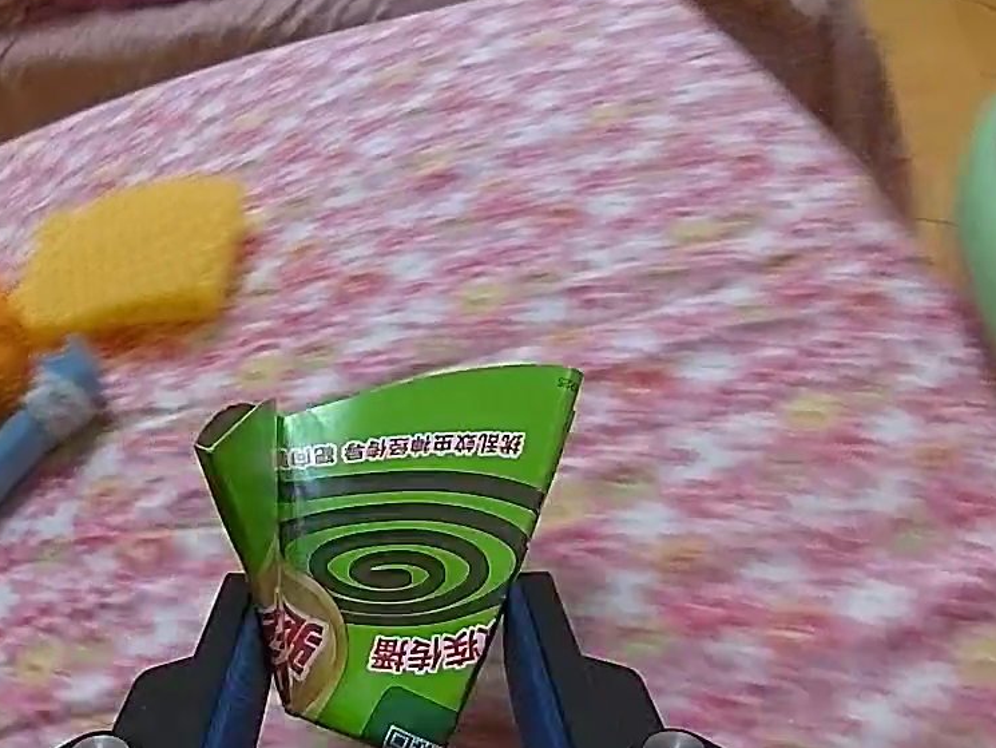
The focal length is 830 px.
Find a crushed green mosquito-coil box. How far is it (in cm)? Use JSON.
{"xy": [400, 541], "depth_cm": 11.4}
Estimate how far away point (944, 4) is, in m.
1.345
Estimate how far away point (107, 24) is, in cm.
80.9
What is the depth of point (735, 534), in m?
0.154
